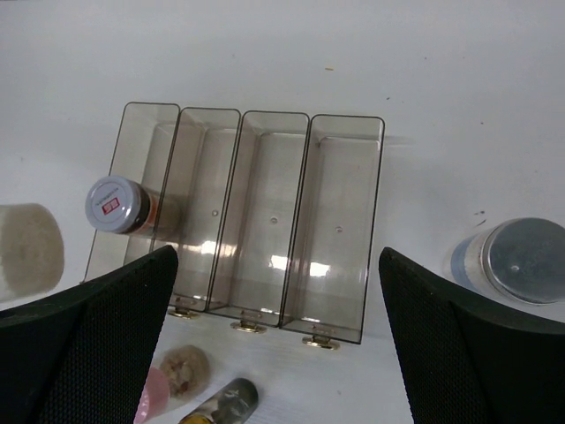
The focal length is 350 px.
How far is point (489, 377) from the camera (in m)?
0.07
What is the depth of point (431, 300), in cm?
9.2
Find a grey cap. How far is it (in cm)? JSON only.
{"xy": [524, 249], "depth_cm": 22.6}
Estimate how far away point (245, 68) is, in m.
0.47
